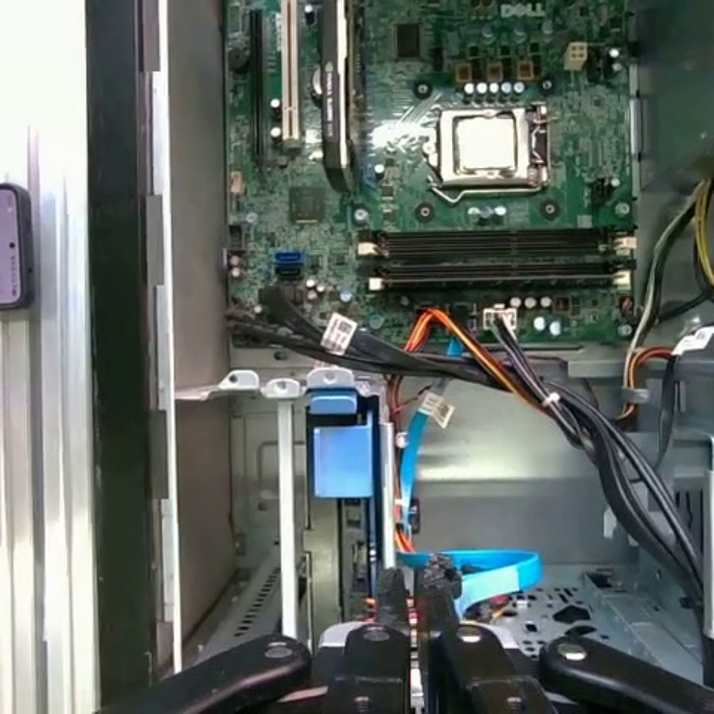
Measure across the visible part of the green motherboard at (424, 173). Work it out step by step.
True size: about 24.2 cm
Edges: (229, 173), (631, 173)
Size in pixels = 631 - 229 = 402 px
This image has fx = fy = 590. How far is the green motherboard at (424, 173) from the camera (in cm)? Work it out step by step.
Distance from the camera = focal length * true size / size in pixels = 590 * 24.2 / 402 = 35.5 cm
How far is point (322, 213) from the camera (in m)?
0.36
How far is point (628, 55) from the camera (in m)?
0.35
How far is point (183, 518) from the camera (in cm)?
27.8
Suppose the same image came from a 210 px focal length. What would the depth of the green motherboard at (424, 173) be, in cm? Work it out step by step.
Distance from the camera = focal length * true size / size in pixels = 210 * 24.2 / 402 = 12.6 cm
